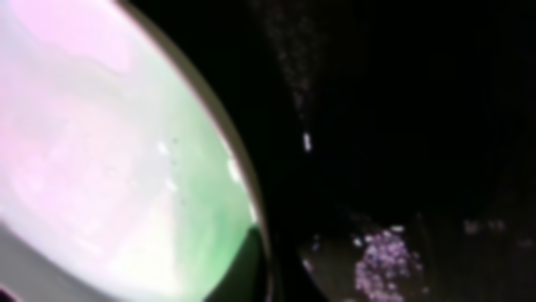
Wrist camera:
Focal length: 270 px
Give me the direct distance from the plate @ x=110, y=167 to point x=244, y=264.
8.8 centimetres.
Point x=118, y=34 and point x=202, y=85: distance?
3.6 centimetres.
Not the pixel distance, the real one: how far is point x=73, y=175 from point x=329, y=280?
13.1 centimetres.
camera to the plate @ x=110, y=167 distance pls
12.5 centimetres.
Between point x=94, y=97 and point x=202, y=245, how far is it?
7.7 centimetres.
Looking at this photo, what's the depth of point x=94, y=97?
11.1 centimetres.
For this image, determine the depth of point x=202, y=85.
9.2 centimetres.
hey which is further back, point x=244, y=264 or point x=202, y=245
Point x=202, y=245.
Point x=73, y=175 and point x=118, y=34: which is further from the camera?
Point x=73, y=175.
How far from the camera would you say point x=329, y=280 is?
10.5 centimetres.
